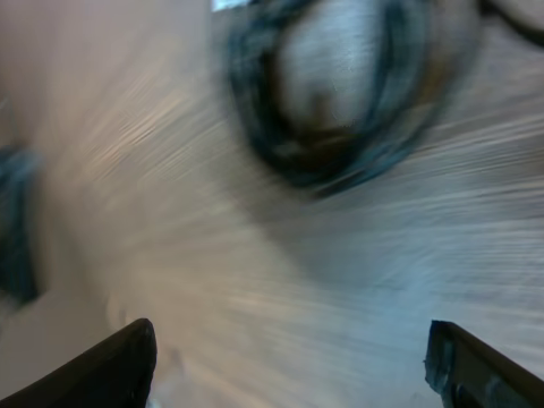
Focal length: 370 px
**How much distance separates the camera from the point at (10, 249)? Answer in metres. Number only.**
0.184

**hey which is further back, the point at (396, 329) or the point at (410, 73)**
point at (396, 329)

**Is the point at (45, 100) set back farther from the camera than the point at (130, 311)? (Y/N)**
N.

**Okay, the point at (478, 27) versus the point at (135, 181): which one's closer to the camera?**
point at (478, 27)

